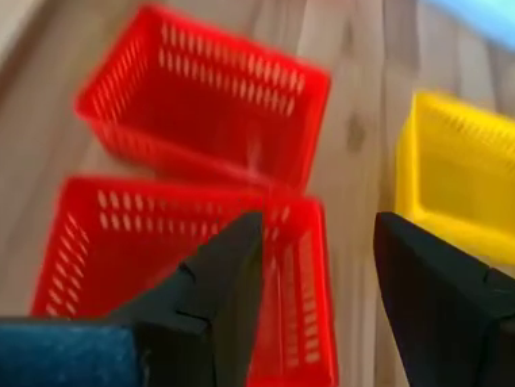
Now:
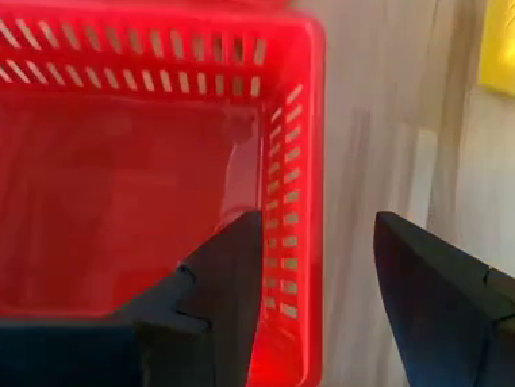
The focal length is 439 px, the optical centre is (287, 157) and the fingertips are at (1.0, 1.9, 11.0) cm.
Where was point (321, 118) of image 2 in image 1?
[325, 251]
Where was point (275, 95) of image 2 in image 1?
[293, 238]
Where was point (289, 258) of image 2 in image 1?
[310, 327]
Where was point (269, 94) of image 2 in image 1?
[289, 238]
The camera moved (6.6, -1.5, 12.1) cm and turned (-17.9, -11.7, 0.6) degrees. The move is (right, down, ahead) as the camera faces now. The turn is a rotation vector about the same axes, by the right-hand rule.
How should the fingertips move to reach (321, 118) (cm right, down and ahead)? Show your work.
Match in image 1: (325, 251)
Lens distortion: small
With the camera's turn undone = (325, 251) rotated by (17.9, 11.7, -0.6) degrees = (418, 112)
Shift in x = 418 − 321 = 97 px
Pixels from centre = 418 − 287 = 131 px
Depth = (focal length × move right − pixels from centre × move ahead) / shift = (439 × 6.6 − 131 × 12.1) / 97 = (2897.4 − 1585.1) / 97 = 1312.3 / 97 = 13.5 cm
Right of the camera = (x − centre x) × depth / focal length = (321 − 287) × 13.5 / 439 = 1.0 cm
Down from the camera = (y − centre y) × depth / focal length = (118 − 157) × 13.5 / 439 = -1.2 cm
From the fingertips = (right, down, depth) − fingertips = (1.0, -1.2, 13.5) − (1.0, 1.9, 11.0) = (0.0, -3.1, 2.5) cm
Would the fingertips close on that exact spot? no
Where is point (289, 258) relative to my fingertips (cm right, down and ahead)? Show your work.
Match in image 1: (310, 327)
Lens distortion: small
With the camera's turn undone = (310, 327) rotated by (17.9, 11.7, -0.6) degrees = (399, 184)
Shift in x = 399 − 289 = 110 px
Pixels from centre = 399 − 287 = 112 px
Depth = (focal length × move right − pixels from centre × move ahead) / shift = (439 × 6.6 − 112 × 12.1) / 110 = (2897.4 − 1355.2) / 110 = 1542.2 / 110 = 14.0 cm
Right of the camera = (x − centre x) × depth / focal length = (289 − 287) × 14.0 / 439 = 0.1 cm
Down from the camera = (y − centre y) × depth / focal length = (258 − 157) × 14.0 / 439 = 3.2 cm
From the fingertips = (right, down, depth) − fingertips = (0.1, 3.2, 14.0) − (1.0, 1.9, 11.0) = (-0.9, 1.3, 3.0) cm
Would the fingertips close on that exact spot? no
